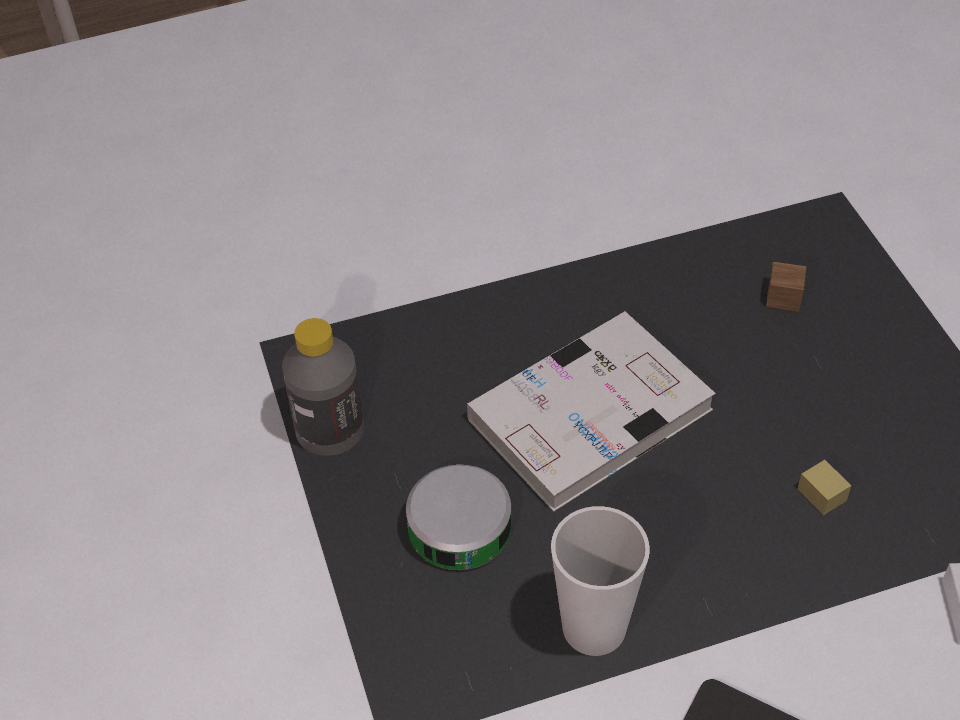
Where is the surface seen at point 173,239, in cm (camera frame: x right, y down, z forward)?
(-30.3, -11.9, 137.5)

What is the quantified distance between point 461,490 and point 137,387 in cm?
33.0

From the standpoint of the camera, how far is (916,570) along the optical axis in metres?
1.108

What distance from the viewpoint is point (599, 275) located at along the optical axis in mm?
1327

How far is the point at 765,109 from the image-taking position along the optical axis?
1480 millimetres

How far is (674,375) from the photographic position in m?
1.214

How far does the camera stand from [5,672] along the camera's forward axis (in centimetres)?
107.1

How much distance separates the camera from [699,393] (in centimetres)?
120.1

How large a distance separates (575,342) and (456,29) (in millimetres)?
510

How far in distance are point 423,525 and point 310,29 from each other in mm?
720

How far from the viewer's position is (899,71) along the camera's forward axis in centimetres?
151.6

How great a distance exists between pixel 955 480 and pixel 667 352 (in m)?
0.265

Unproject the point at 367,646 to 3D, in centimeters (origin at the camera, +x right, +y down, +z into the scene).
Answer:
(-8.7, 22.2, 107.7)

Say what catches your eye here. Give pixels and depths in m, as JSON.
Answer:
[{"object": "block", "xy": [824, 487], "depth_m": 1.136}, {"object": "cup", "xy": [598, 561], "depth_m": 1.058}]

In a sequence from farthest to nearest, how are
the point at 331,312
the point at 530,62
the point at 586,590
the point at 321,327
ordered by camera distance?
the point at 530,62 → the point at 331,312 → the point at 321,327 → the point at 586,590

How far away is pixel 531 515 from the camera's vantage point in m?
1.152

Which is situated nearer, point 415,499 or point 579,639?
point 579,639
